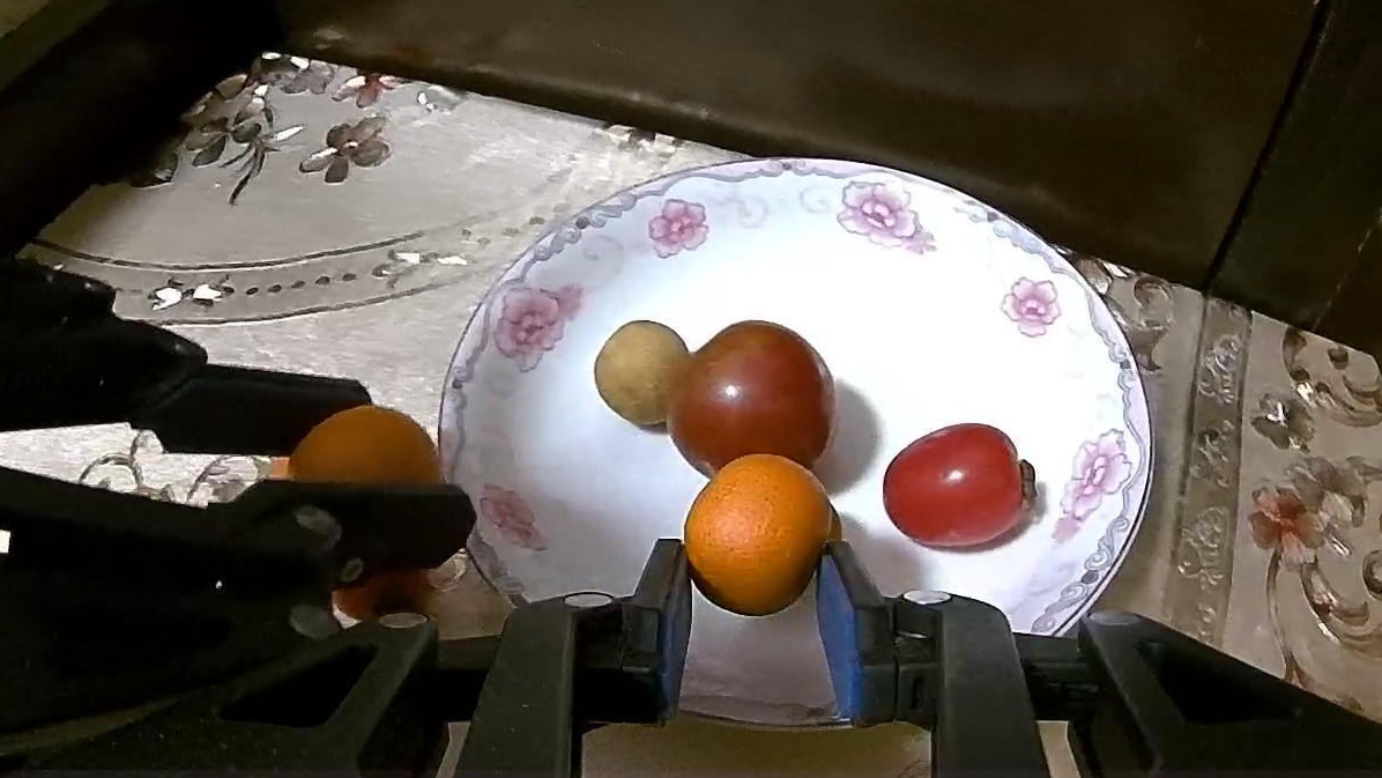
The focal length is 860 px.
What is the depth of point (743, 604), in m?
0.138
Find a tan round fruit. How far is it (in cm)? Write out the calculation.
Pixel: (641, 373)
Endpoints: (622, 418), (654, 323)
Apparent size = √((654 − 622)² + (418 − 323)²) = 100 px
Real size ≈ 2.7 cm
Depth = focal length × real size ÷ apparent size = 860 × 2.7 ÷ 100 = 23.2 cm
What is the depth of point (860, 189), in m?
0.272
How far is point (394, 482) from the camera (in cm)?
14.4
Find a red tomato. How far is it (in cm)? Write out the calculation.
Pixel: (957, 486)
Endpoints: (889, 516), (1027, 463)
Apparent size = √((1027 − 889)² + (516 − 463)²) = 148 px
Real size ≈ 3.6 cm
Depth = focal length × real size ÷ apparent size = 860 × 3.6 ÷ 148 = 20.9 cm
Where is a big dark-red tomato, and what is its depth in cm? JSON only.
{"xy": [751, 393], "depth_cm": 20.2}
